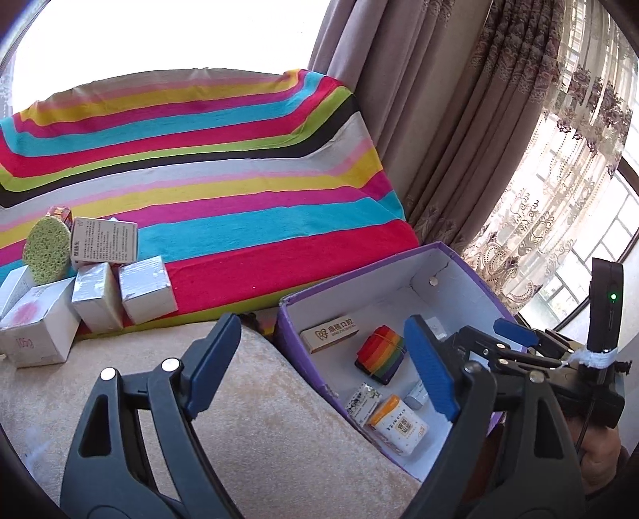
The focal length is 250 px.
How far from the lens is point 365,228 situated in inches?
13.93

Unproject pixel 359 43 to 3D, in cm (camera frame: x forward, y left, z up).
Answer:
(38.6, -7.9, 44.8)

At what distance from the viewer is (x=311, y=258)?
0.909 ft

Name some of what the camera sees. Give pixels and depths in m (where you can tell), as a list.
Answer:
- rainbow-striped blanket (224, 192): 0.325 m
- purple box (459, 286): 0.367 m
- round green sponge (46, 252)
- beige cushion (260, 431): 0.098 m
- printed white carton (105, 240)

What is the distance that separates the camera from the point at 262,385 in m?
0.13

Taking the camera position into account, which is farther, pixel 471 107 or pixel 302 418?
pixel 471 107

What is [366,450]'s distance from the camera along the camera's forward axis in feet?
0.37

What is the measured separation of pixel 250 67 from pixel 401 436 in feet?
2.79

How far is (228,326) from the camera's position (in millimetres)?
91

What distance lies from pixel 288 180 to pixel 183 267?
9.50 inches

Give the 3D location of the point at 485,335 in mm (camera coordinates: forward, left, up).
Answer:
(162, -136, -71)

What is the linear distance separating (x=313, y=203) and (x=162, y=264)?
239 mm

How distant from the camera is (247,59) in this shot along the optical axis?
1.665ft

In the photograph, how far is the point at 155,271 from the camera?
0.17 meters

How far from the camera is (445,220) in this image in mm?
909

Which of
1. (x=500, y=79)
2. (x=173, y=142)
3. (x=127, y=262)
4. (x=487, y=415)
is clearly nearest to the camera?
(x=487, y=415)

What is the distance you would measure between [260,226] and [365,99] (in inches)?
15.95

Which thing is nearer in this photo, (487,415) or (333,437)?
(487,415)
